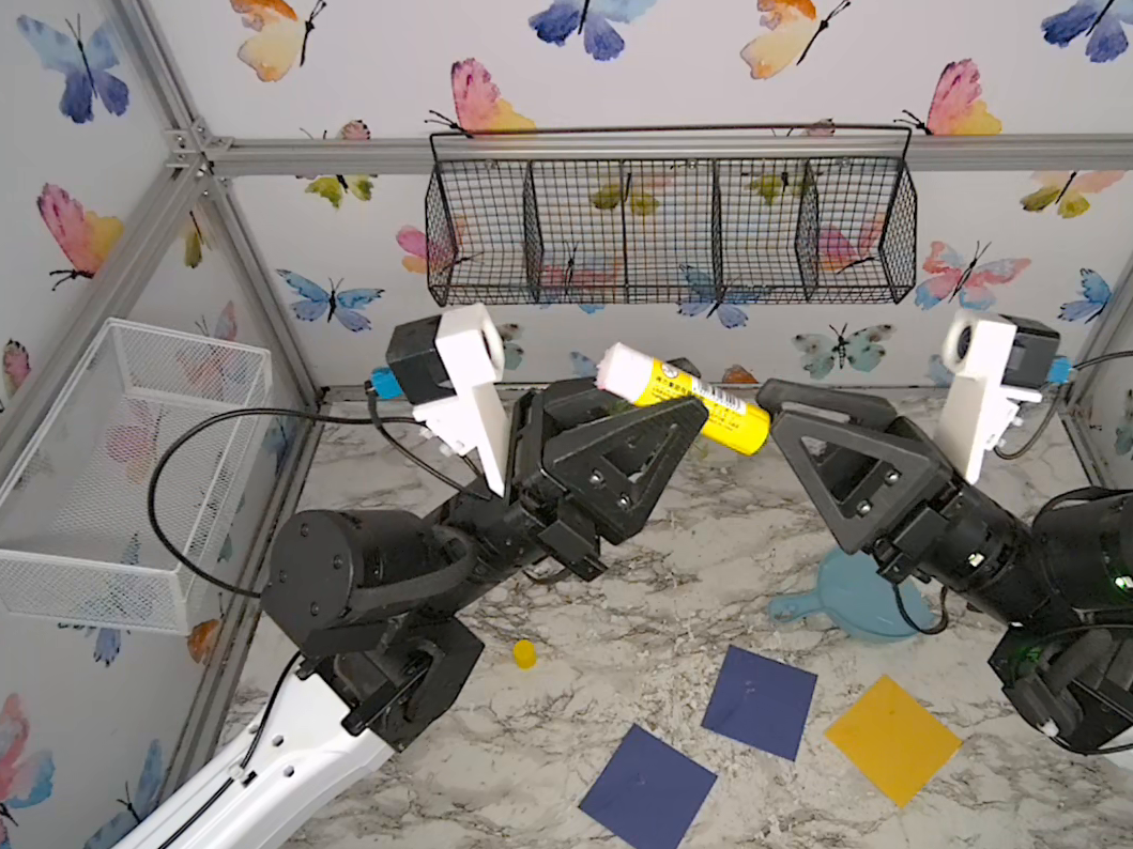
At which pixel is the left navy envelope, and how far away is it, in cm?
(648, 791), 86.8 cm
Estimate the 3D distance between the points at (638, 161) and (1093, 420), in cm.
81.7
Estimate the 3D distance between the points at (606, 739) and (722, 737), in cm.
13.0
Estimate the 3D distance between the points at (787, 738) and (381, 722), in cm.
56.6
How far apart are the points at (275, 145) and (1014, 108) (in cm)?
86.2
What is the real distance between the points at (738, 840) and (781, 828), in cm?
4.7
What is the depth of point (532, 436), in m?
0.412
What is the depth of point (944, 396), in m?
1.246
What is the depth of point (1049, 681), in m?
0.450
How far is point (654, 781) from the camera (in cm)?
87.1
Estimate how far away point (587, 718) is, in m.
0.914
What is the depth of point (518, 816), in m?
0.849
